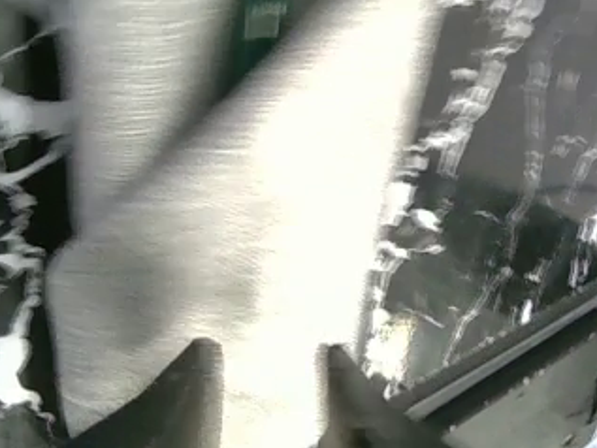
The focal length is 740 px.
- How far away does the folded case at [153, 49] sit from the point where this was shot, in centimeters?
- The camera is 12.0 centimeters from the folded case at [153, 49].
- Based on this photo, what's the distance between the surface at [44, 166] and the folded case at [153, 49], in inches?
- 1.4 inches
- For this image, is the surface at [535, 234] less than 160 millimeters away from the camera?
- No.
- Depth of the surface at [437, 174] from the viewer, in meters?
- It's 0.236 meters away.
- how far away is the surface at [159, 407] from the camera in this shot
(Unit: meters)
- Depth: 0.102 meters.
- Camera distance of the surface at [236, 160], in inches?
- That's 5.1 inches.
